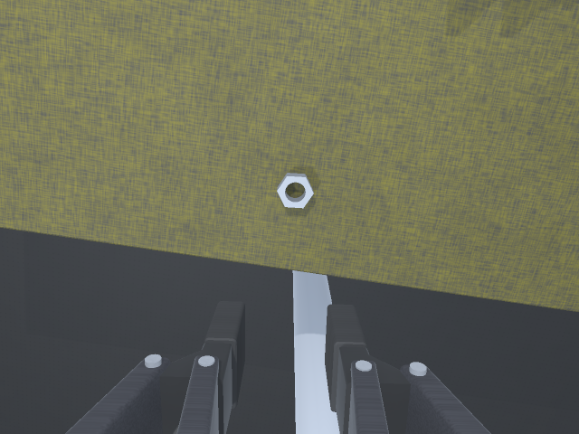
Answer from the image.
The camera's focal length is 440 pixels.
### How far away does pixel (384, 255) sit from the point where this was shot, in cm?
Approx. 47.8 cm

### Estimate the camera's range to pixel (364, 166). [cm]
Approx. 44.9 cm

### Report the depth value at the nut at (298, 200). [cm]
Approx. 44.7 cm

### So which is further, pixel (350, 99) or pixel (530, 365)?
Pixel (530, 365)

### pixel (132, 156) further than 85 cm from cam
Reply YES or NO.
NO

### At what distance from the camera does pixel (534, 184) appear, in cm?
Approx. 45.5 cm

